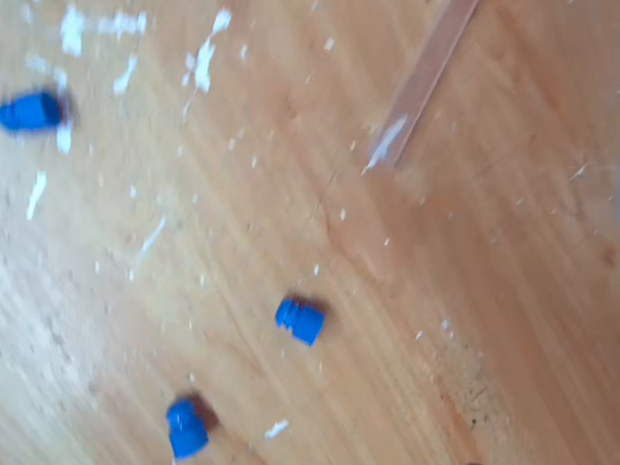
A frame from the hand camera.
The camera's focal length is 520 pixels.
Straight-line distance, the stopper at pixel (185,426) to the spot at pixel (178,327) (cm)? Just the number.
4.2
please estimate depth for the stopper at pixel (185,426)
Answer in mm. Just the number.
244
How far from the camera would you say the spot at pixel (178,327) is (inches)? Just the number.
9.7
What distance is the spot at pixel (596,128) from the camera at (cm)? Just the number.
26.1
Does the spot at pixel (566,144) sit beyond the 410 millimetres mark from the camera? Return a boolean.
false
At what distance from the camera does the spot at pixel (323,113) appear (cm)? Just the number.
24.1
